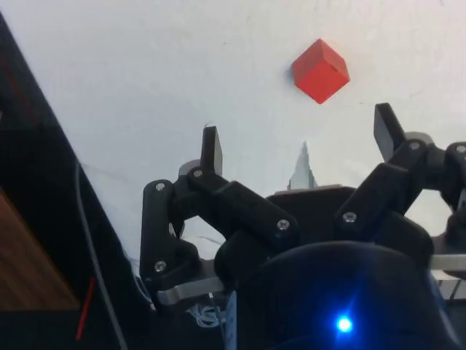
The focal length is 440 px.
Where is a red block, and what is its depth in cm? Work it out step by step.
Position in the image: (319, 69)
Opposite edges: (301, 89), (338, 55)
Size in the image = sqrt((338 - 301)**2 + (89 - 55)**2) = 50 px
True size ~ 6.5 cm
Distance = focal length * true size / size in the image = 440 * 6.5 / 50 = 57.2 cm
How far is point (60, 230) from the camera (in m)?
1.363
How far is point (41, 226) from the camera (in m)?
1.375
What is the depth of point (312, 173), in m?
0.744
